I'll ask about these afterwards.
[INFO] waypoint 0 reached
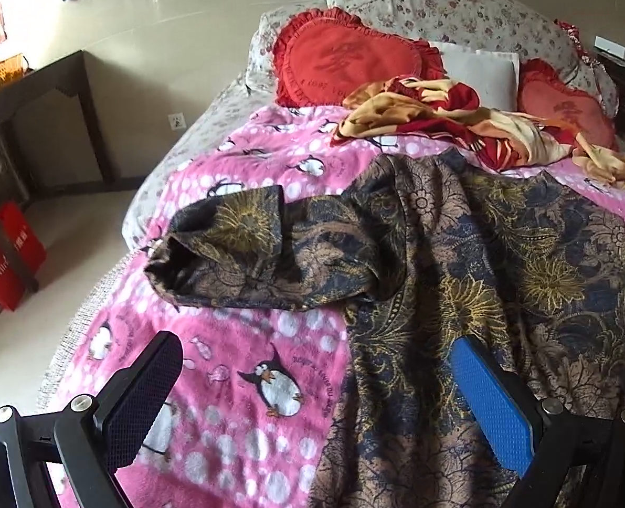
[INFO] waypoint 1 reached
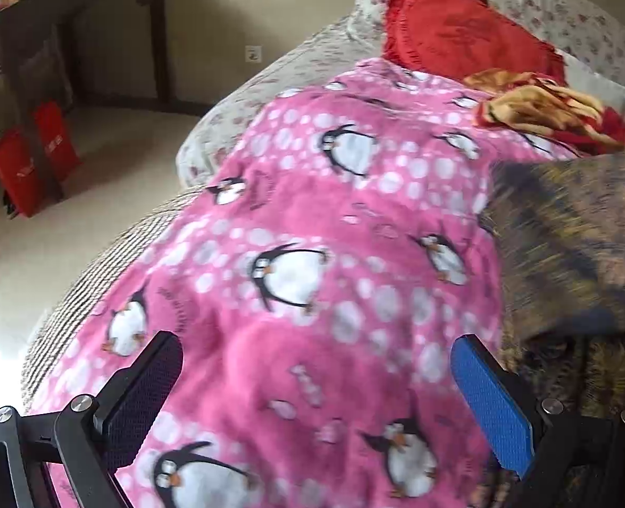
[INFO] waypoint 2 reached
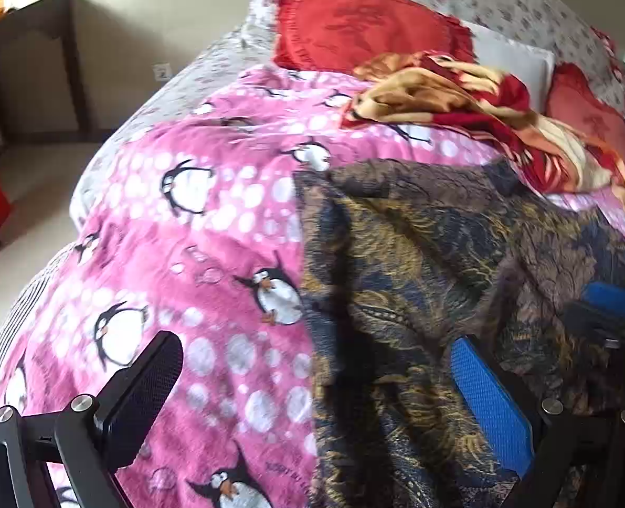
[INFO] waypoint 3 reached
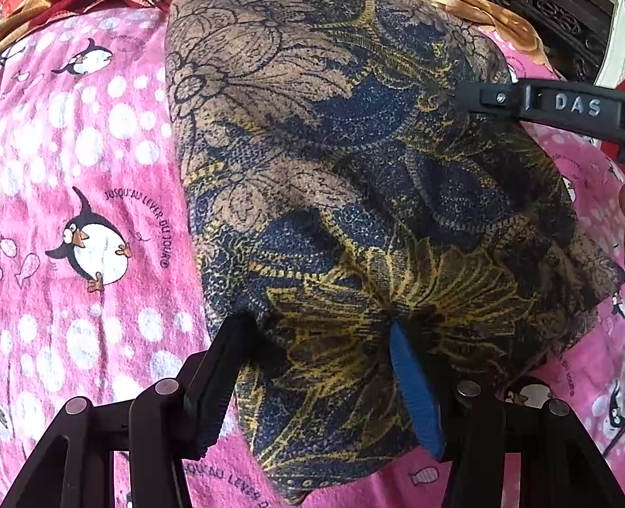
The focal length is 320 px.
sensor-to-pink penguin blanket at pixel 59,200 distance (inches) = 6
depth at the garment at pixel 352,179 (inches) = 5
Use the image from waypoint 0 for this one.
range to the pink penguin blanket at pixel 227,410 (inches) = 9
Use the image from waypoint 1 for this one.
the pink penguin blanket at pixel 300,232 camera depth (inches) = 9
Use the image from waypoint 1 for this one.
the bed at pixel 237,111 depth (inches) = 16
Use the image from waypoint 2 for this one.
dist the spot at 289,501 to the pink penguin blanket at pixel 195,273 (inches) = 6
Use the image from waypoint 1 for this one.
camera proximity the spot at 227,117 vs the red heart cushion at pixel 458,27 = spot at 227,117
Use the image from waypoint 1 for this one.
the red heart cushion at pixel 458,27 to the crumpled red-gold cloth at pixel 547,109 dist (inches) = 16
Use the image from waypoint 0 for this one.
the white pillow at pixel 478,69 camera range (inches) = 27
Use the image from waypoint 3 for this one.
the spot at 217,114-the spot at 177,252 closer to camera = spot at 217,114
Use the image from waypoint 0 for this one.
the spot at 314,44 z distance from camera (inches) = 29
